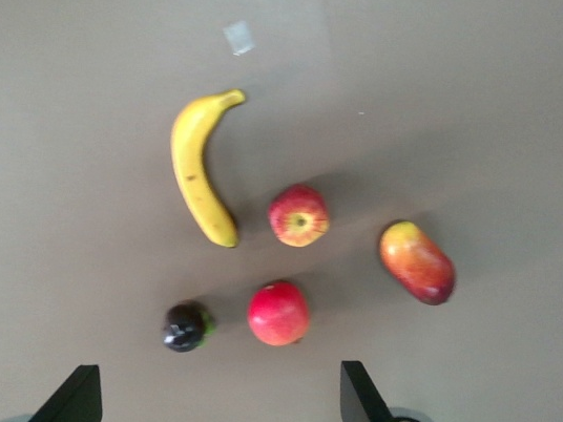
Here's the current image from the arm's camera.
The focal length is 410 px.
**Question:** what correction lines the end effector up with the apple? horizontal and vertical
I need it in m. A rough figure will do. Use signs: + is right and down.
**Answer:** +0.07, -0.04

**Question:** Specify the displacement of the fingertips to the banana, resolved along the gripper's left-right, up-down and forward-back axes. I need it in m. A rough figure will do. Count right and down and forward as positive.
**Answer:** -0.05, -0.10, +0.32

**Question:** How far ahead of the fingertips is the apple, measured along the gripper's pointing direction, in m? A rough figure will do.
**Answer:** 0.29

